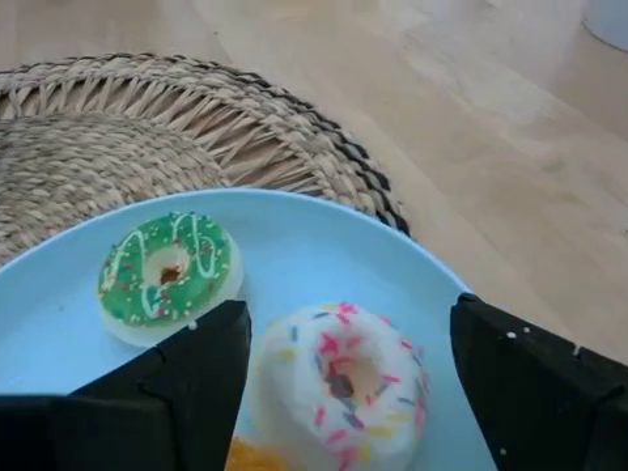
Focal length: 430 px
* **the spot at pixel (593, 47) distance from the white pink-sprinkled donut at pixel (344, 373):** 26.3 centimetres.
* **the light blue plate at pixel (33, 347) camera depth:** 13.9 centimetres.
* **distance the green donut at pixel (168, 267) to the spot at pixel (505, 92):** 20.0 centimetres.
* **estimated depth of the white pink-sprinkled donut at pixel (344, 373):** 10.6 centimetres.
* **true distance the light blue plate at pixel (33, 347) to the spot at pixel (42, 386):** 1.6 centimetres.
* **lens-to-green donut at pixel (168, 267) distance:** 13.8 centimetres.
